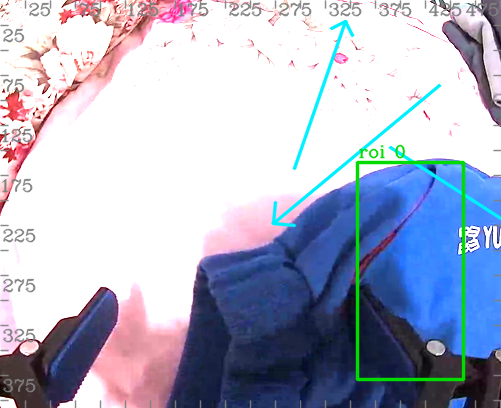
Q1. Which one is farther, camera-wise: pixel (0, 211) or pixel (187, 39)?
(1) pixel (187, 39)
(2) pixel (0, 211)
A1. 1

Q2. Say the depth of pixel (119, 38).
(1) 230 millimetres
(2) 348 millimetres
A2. 1

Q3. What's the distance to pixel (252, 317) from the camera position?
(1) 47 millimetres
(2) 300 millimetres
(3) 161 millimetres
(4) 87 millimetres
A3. 4

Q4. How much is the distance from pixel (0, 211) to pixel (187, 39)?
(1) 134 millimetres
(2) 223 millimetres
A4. 2

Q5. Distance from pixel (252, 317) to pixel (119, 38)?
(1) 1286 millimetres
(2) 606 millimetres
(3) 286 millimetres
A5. 3

